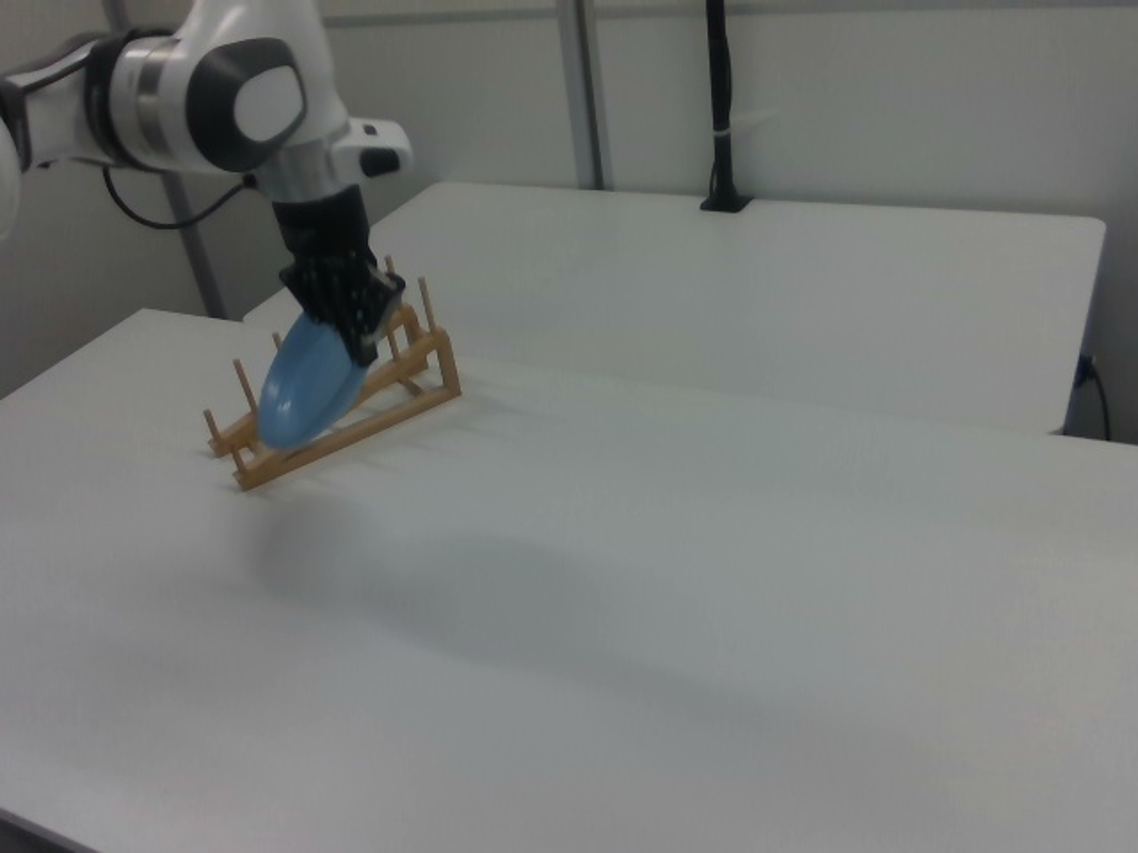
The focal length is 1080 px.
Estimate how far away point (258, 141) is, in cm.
78.2
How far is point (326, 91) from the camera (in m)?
0.86
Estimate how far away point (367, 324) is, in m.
0.97
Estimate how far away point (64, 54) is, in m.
0.80
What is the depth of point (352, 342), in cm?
100.0
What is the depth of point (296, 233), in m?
0.91
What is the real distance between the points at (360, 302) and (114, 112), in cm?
26.9
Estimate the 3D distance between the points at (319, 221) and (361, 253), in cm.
5.0
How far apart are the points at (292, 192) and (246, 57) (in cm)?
13.3
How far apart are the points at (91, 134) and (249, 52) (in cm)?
13.6
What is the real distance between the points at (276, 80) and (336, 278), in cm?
20.2
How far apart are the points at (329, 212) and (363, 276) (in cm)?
6.6
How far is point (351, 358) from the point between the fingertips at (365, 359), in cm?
1.5
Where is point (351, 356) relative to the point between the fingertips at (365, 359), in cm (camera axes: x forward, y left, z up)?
-1.1, 1.1, 0.3
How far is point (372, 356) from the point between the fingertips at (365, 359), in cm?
1.9
